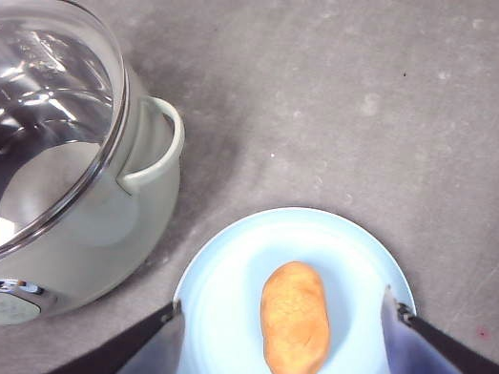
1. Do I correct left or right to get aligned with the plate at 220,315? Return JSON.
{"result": "left"}
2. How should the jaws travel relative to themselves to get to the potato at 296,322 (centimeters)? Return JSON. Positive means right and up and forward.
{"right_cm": 0.8, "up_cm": -10.3, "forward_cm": 14.9}
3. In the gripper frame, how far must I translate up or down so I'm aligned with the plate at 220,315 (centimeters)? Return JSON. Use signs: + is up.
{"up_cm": -13.1}
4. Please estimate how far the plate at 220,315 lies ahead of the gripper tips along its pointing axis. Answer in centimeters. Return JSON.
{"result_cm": 20.1}
